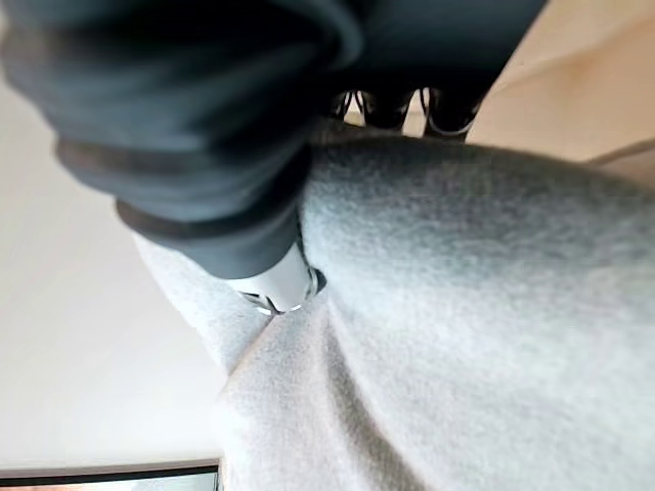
What distance is the spot at [524, 415] from the camera at?
Options: 0.370 meters | 0.180 meters | 0.088 meters
0.088 meters
Depth estimate for the spot at [301, 55], please.
Options: 0.063 meters | 0.501 meters | 0.126 meters | 0.251 meters
0.063 meters
Which sits in front relative to the camera, the spot at [251, 369] or the spot at [330, 174]?
Options: the spot at [330, 174] | the spot at [251, 369]
the spot at [330, 174]
How far is the spot at [314, 189] from where the picture was taken?
Options: 0.092 meters | 0.194 meters
0.092 meters
